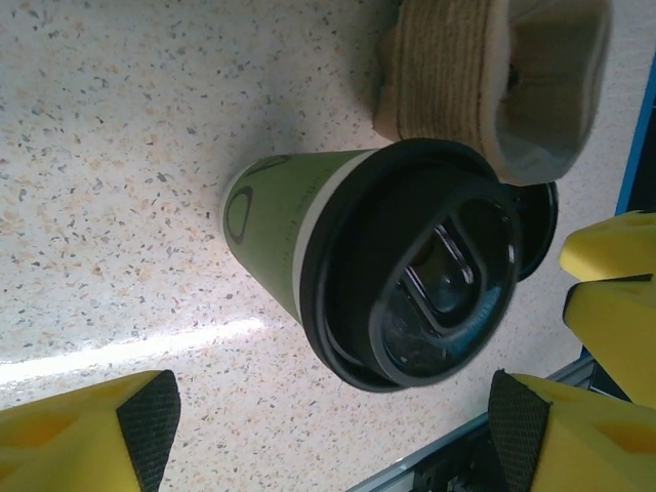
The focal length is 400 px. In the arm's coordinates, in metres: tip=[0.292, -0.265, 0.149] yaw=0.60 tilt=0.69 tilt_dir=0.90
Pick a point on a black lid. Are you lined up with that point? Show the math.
Black lid: at (402, 323)
Where the gripper would land if it went straight down: (164, 255)
Gap right in the image ≈ 0.034 m
Gap up in the image ≈ 0.002 m
Image right, in the arm's axes = (cos(yaw), sin(yaw)) = (cos(0.60), sin(0.60)) = (0.825, 0.565)
Image up, in the arm's axes = (-sin(yaw), cos(yaw)) = (-0.565, 0.825)
Move = gap right × image right + gap up × image up = 0.034 × (0.825, 0.565) + 0.002 × (-0.565, 0.825) = (0.027, 0.021) m
Target = tip + move = (0.292, -0.265) + (0.027, 0.021) = (0.319, -0.244) m
Distance to move = √(0.027² + 0.021²) = 0.034 m
Lined up (within 0.02 m)? 0.034 ≥ 0.02, so no
